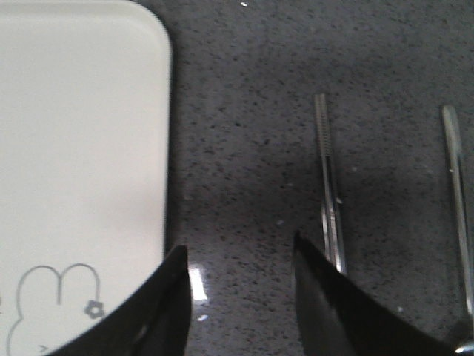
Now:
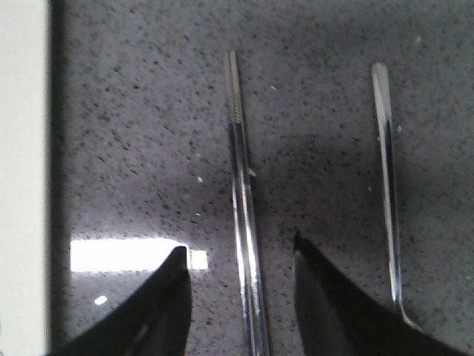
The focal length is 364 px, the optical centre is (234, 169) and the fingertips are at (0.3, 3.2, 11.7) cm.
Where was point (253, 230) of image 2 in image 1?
[342, 253]
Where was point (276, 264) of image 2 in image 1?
[361, 284]
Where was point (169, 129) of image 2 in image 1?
[266, 161]
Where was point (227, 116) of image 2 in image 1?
[317, 150]
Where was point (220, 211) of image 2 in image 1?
[310, 235]
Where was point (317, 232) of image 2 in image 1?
[397, 255]
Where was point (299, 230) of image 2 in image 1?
[381, 253]
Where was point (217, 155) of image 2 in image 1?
[307, 184]
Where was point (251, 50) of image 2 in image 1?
[337, 92]
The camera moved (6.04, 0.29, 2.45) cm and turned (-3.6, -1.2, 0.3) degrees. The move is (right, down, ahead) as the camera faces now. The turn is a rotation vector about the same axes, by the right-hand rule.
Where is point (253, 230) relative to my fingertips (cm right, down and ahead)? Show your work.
In image 1: (342, 253)
Lens distortion: small
Corrected for the turn = (342, 253) rotated by (3.6, 1.2, -0.3) degrees = (349, 229)
Parallax in x = 349 − 253 = 96 px
Pixels from centre = 349 − 234 = 115 px
Depth = (focal length × move right − pixels from centre × move ahead) ÷ parallax = (364 × 6.04 − 115 × 2.45) ÷ 96 = (2198.56 − 281.75) ÷ 96 = 1916.81 ÷ 96 = 20.0 cm
Right of the camera = (x − centre x) × depth ÷ focal length = (253 − 234) × 20.0 ÷ 364 = 1.0 cm
Down from the camera = (y − centre y) × depth ÷ focal length = (230 − 169) × 20.0 ÷ 364 = 3.4 cm
Offset = (right, down, depth) − fingertips = (1.0, 3.4, 20.0) − (0.3, 3.2, 11.7) = (0.7, 0.2, 8.3) cm
If I closed now, would that point be between the fingertips? no
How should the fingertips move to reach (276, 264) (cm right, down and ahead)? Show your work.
In image 1: (361, 284)
Lens distortion: small
Corrected for the turn = (361, 284) rotated by (3.6, 1.2, -0.3) degrees = (368, 259)
Parallax in x = 368 − 276 = 92 px
Pixels from centre = 368 − 234 = 134 px
Depth = (focal length × move right − pixels from centre × move ahead) ÷ parallax = (364 × 6.04 − 134 × 2.45) ÷ 92 = (2198.56 − 328.3) ÷ 92 = 1870.26 ÷ 92 = 20.3 cm
Right of the camera = (x − centre x) × depth ÷ focal length = (276 − 234) × 20.3 ÷ 364 = 2.3 cm
Down from the camera = (y − centre y) × depth ÷ focal length = (264 − 169) × 20.3 ÷ 364 = 5.3 cm
Offset = (right, down, depth) − fingertips = (2.3, 5.3, 20.3) − (0.3, 3.2, 11.7) = (2.0, 2.1, 8.6) cm
If I closed now, would that point be between the fingertips? no
